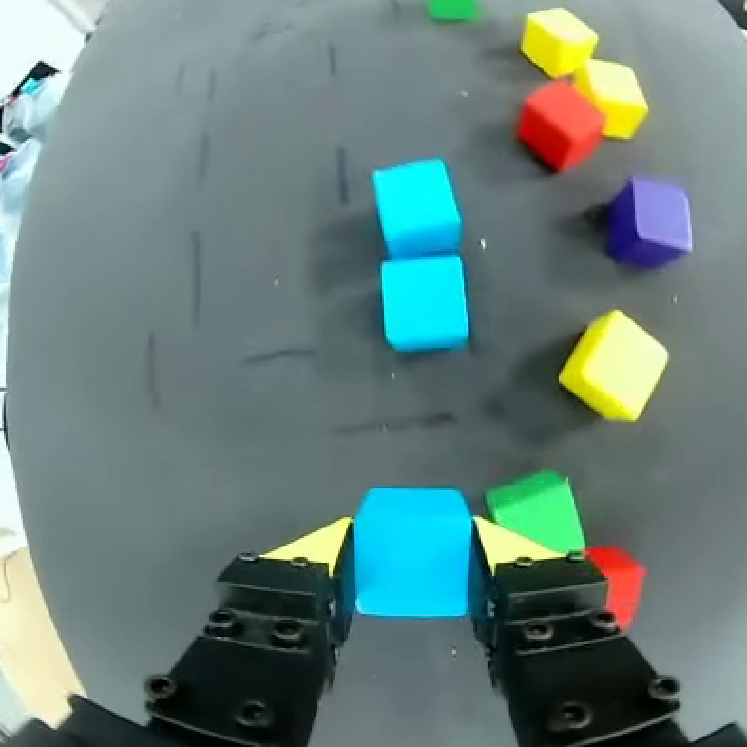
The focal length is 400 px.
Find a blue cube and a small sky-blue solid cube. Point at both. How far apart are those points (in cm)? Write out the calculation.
Blue cube: at (422, 287), depth ≈ 14.4 cm
Small sky-blue solid cube: at (415, 196), depth ≈ 14.6 cm
Gap in the image plane ≈ 3.8 cm
Depth gap = 14.6 - 14.4 = 0.2 cm
Distance = sqrt(gap in the image plane^2 + depth gap^2) = sqrt(3.8^2 + 0.2^2) = 3.8 cm
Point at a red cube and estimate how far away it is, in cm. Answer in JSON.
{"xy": [563, 126], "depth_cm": 14.4}
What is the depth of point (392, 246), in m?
0.154
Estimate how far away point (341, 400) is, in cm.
17.4
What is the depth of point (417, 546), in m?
0.096
